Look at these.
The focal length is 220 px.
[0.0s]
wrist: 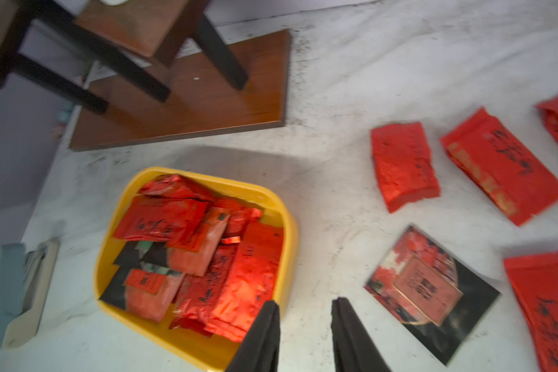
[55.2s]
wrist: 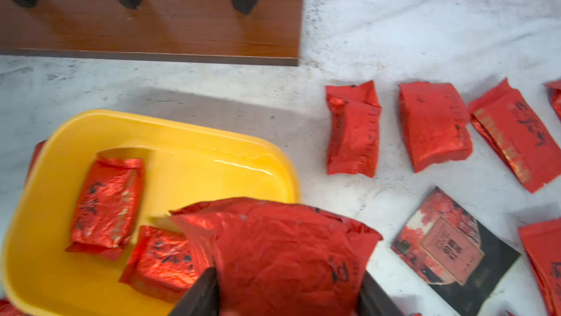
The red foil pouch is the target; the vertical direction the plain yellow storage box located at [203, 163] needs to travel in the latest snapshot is up.
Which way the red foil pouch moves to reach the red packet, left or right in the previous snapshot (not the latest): right.
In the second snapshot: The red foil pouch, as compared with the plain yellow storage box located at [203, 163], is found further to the right in the image.
